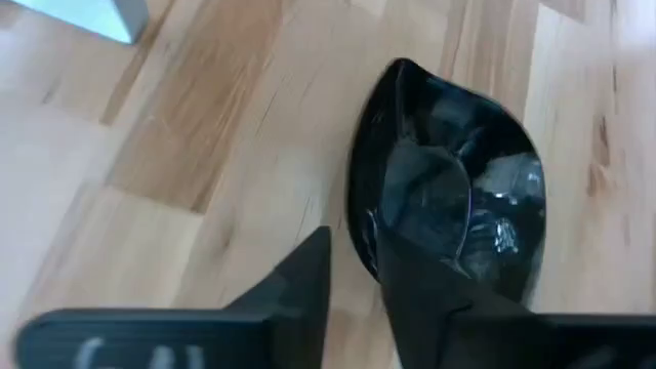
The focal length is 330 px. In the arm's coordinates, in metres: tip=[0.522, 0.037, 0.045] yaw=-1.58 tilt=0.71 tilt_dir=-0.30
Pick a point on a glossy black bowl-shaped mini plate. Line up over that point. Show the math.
Glossy black bowl-shaped mini plate: pixel (451, 206)
Spot straight below the gripper: (351, 249)
Error right in the picture ≈ 0.029 m
Error up in the picture ≈ 0.012 m
Picture right, in the arm's axes = (cos(yaw), sin(yaw)) = (cos(-1.58), sin(-1.58)) = (-0.009, -1.000)
Picture up, in the arm's axes = (-sin(yaw), cos(yaw)) = (1.000, -0.009)
Move = error right × picture right + error up × picture up = 0.029 × (-0.009, -1.000) + 0.012 × (1.000, -0.009) = (0.012, -0.029) m
Target = tip + move = (0.522, 0.037) + (0.012, -0.029) = (0.534, 0.008) m
Distance to move = √(0.012² + (-0.029)²) = 0.031 m
Lined up before moving (within 0.02 m)? 0.031 ≥ 0.02, so no
